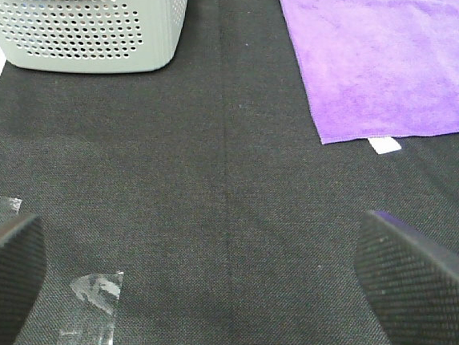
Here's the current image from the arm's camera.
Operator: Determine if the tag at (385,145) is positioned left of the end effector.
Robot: No
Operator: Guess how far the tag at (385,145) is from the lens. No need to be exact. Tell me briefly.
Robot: It's 394 mm away.
